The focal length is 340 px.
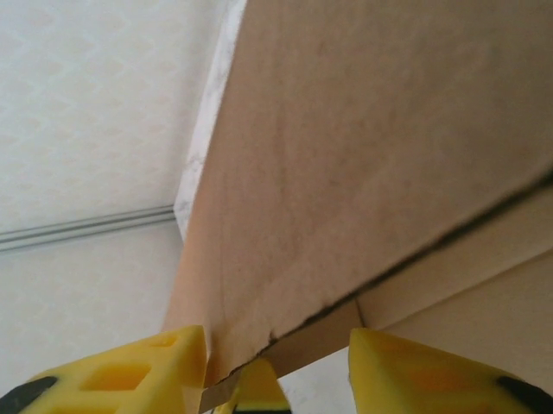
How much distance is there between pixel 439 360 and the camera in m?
0.070

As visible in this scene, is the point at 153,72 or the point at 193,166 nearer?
the point at 153,72

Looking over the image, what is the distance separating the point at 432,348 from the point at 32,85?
1.688 feet

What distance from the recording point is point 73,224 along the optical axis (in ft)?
2.418

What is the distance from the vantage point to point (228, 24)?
399 mm

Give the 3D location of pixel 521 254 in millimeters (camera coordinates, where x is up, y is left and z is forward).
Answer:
(-23, -123, 169)

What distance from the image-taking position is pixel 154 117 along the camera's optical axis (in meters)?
0.554

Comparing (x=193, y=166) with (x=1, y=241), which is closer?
(x=193, y=166)

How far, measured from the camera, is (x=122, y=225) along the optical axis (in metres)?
0.785

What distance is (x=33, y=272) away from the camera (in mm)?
683

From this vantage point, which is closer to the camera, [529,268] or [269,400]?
[529,268]

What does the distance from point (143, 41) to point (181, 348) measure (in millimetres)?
452

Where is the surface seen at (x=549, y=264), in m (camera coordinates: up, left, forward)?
(-0.027, -0.133, 0.164)

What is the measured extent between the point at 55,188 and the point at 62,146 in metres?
0.125

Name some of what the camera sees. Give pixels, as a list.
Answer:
- paper box [363, 155]

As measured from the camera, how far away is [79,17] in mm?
369

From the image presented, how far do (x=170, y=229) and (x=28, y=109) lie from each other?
0.440 metres

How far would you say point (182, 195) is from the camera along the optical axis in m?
0.703
